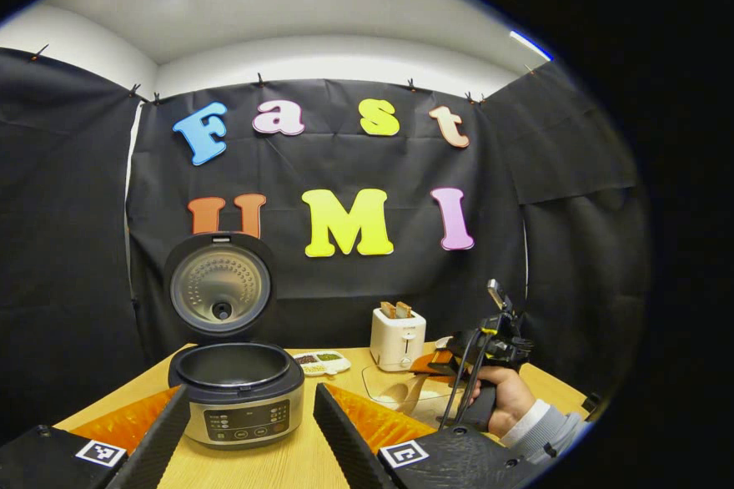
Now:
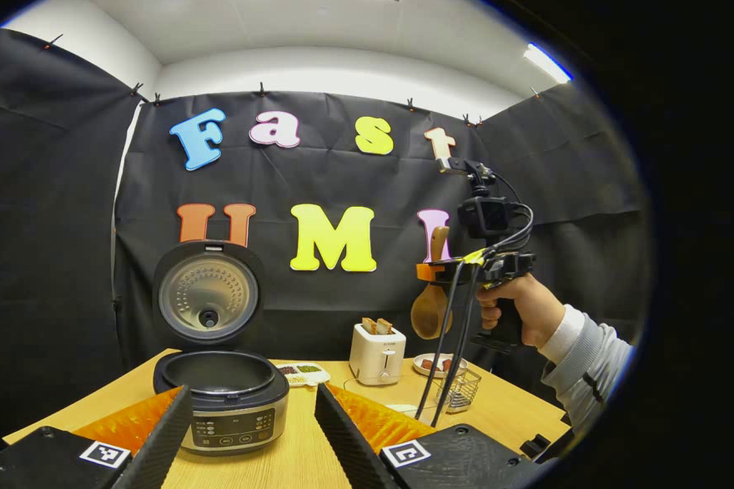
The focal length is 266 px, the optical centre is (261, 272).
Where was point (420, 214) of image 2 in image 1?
[434, 193]
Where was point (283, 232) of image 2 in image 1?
[295, 219]
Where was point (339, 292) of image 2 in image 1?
[357, 277]
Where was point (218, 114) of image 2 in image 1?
[219, 108]
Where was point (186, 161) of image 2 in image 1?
[192, 156]
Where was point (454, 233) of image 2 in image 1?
[469, 210]
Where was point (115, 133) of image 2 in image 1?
[118, 135]
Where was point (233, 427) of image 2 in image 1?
[248, 420]
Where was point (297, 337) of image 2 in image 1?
[317, 325]
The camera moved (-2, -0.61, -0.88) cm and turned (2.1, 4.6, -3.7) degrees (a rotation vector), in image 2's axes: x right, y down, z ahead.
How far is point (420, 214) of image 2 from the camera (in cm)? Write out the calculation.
In image 1: (434, 193)
Lens distortion: too large to triangulate
Depth by eye ≈ 90.7 cm
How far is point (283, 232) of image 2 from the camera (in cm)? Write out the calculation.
In image 1: (295, 219)
Lens distortion: too large to triangulate
Depth by eye ≈ 99.3 cm
